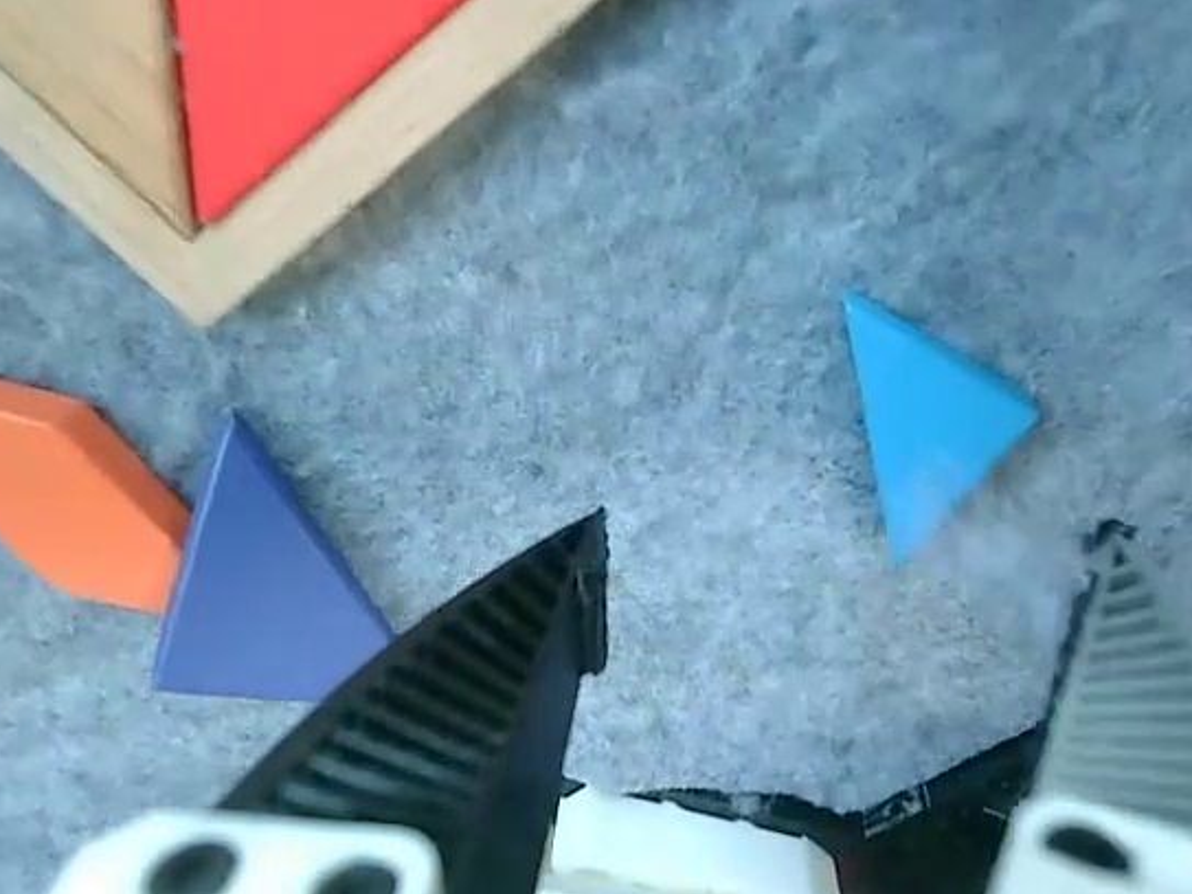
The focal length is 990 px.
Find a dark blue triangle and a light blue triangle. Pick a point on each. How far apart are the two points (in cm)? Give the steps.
Dark blue triangle: at (262, 572), depth ~ 16.3 cm
Light blue triangle: at (929, 416), depth ~ 14.9 cm
Difference in the image plane ~ 10.9 cm
Depth difference = 16.3 - 14.9 = 1.4 cm
Distance = sqrt(difference in the image plane**2 + depth difference**2) = sqrt(10.9**2 + 1.4**2) = 11.0 cm
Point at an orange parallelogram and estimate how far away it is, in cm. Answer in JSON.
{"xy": [53, 486], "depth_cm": 15.7}
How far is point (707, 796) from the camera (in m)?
0.196
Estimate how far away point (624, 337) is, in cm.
15.0
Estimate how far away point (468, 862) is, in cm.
7.8
